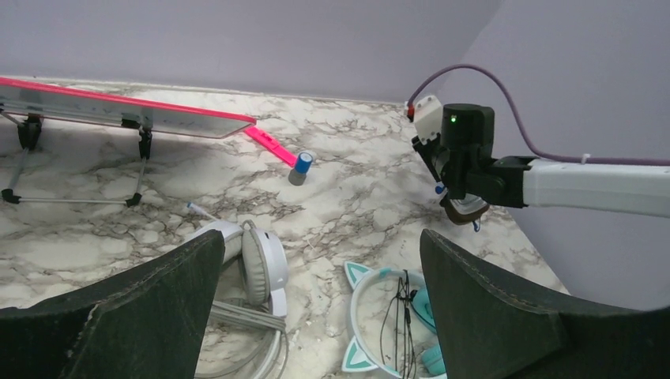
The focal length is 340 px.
> Depth-wise, point (x=502, y=339) or point (x=638, y=129): which comes first? Reply in plain English.
Point (x=502, y=339) is the nearer one.
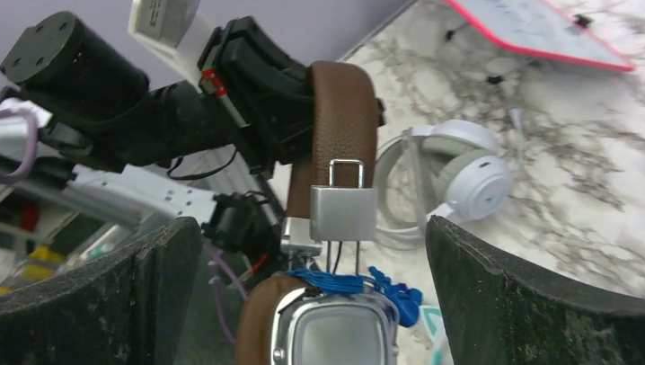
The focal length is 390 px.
> Depth-wise, point (x=335, y=175) or point (x=621, y=100): which comes first? Reply in plain English.
Point (x=335, y=175) is the nearer one.
